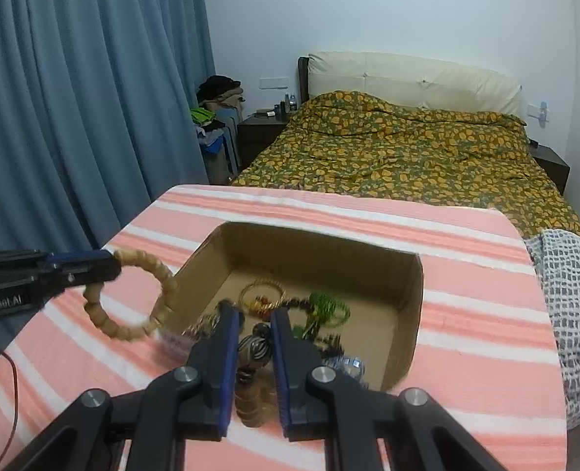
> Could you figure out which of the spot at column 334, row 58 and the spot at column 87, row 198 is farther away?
The spot at column 334, row 58
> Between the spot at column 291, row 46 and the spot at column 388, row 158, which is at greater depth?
The spot at column 291, row 46
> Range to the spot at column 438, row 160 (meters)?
Around 1.50 m
